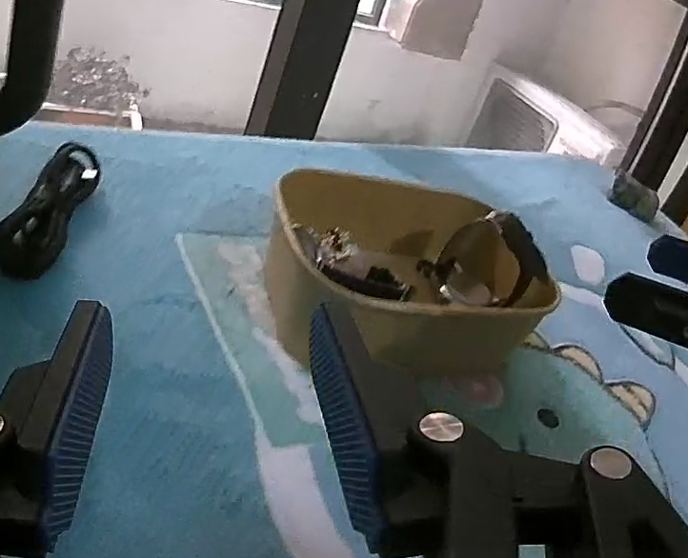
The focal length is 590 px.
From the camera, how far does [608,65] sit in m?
2.153

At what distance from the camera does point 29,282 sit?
0.253 metres

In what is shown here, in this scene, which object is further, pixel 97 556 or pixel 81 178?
pixel 81 178

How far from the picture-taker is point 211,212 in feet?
1.185

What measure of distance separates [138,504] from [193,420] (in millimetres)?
49

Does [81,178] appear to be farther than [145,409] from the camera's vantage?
Yes

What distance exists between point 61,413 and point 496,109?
96.84 inches

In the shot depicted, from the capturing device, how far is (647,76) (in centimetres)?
196.4

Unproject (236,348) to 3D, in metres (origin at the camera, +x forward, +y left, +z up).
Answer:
(0.279, 0.050, -0.034)

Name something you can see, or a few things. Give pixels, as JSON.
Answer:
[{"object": "coiled black cable", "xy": [47, 225]}]

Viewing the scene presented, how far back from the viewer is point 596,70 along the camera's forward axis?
2.208 m

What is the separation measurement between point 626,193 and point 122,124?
1404 mm

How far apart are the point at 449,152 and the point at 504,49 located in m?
2.039

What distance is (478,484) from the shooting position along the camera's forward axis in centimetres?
7.8

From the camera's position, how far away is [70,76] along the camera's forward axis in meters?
1.493

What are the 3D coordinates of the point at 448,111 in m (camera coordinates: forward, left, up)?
(2.446, -0.467, 0.696)

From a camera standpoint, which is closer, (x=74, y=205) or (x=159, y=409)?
(x=159, y=409)

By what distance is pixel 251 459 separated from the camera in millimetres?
234
